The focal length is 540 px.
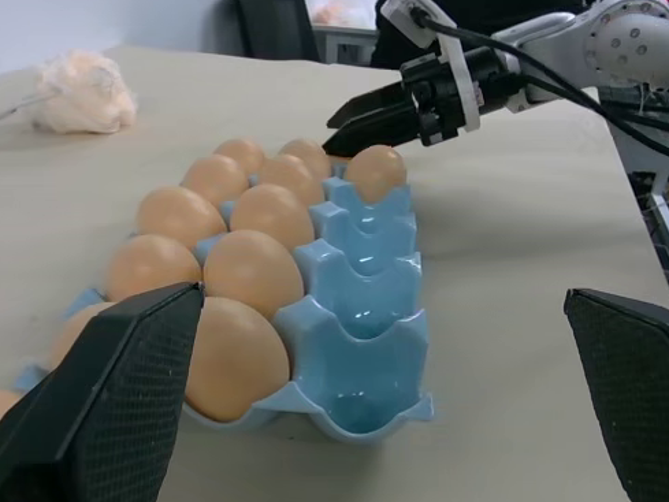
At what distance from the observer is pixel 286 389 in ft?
0.587

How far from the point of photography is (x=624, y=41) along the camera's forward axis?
336 millimetres

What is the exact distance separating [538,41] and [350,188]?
0.549 feet

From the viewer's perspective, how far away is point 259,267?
0.212m

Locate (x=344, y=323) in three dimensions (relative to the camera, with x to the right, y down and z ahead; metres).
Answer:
(0.004, 0.032, 0.238)

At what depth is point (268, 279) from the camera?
212mm

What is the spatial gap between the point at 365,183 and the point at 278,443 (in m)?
0.159

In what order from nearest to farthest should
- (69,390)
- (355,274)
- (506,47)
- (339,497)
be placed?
1. (69,390)
2. (339,497)
3. (355,274)
4. (506,47)

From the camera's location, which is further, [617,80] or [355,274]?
[617,80]

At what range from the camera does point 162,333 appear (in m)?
0.083

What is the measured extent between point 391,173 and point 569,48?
0.508 ft

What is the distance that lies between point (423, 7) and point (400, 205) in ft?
0.463

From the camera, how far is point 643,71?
34.2 centimetres

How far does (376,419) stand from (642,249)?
27.4cm

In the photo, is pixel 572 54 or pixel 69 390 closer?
pixel 69 390

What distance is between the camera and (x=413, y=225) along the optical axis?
0.279 meters

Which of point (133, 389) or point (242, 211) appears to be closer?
point (133, 389)

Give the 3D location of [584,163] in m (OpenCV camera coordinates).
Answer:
(0.237, -0.083, 0.502)

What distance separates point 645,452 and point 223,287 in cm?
16.3

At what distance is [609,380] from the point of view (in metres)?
0.086

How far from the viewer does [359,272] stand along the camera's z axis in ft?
0.862

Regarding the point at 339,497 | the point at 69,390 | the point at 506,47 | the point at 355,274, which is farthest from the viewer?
the point at 506,47

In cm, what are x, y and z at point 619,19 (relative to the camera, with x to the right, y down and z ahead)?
(18.0, -14.6, 33.5)
